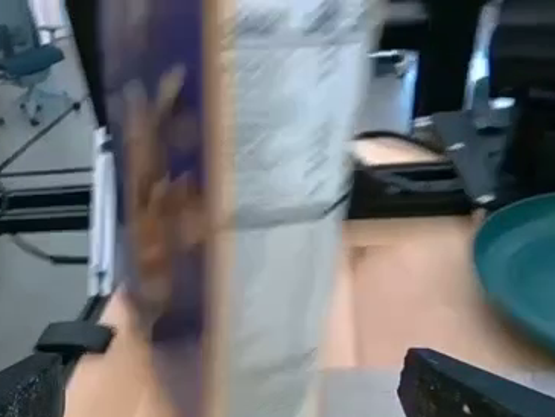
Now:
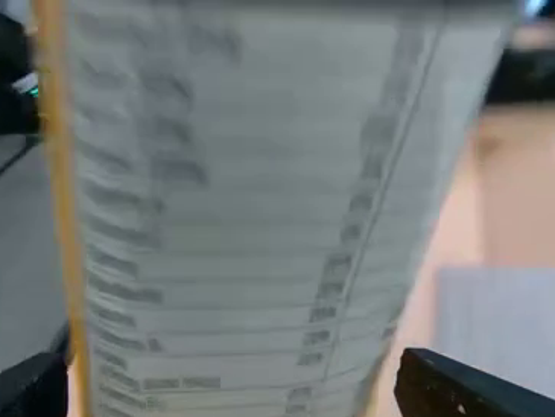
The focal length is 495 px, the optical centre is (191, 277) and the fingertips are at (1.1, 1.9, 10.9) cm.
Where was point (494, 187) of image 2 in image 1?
[363, 290]
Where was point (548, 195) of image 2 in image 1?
[401, 301]
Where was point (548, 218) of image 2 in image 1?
[401, 323]
